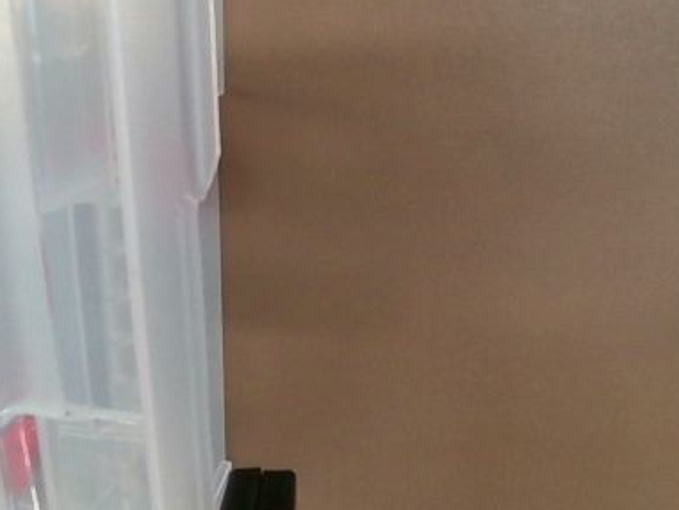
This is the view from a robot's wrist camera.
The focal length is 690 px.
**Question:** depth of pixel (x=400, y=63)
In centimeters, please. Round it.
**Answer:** 27 cm

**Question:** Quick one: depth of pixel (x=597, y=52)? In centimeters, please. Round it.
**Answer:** 26 cm

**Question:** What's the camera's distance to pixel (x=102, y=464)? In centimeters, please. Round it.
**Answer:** 27 cm

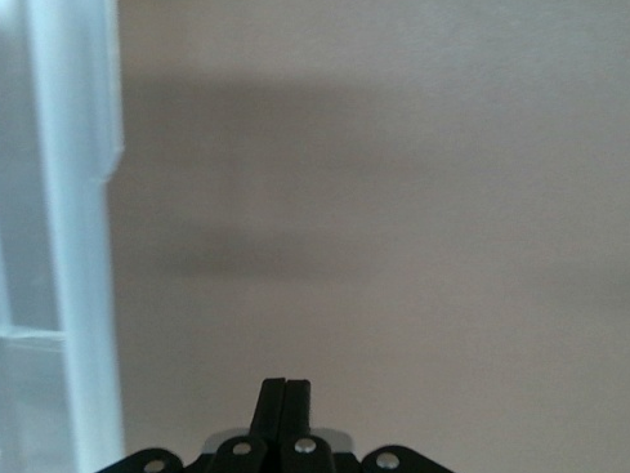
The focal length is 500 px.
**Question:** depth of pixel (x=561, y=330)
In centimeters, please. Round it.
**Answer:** 32 cm

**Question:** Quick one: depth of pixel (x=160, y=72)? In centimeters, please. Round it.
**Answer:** 29 cm

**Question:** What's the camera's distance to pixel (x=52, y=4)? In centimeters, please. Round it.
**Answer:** 27 cm

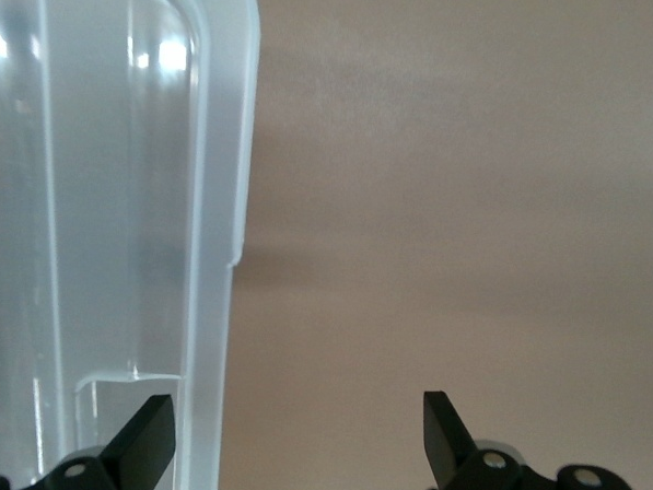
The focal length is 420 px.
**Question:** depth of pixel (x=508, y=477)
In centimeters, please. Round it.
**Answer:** 10 cm

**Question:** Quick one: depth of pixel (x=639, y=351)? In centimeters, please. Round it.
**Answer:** 41 cm

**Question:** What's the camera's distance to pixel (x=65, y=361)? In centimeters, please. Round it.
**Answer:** 30 cm

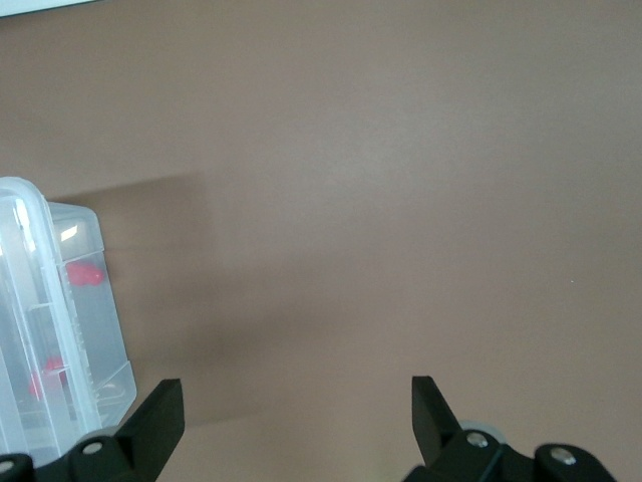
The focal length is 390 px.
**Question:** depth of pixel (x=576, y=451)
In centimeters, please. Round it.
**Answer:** 10 cm

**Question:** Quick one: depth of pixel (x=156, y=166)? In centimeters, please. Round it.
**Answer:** 62 cm

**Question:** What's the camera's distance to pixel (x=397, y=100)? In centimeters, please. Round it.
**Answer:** 61 cm

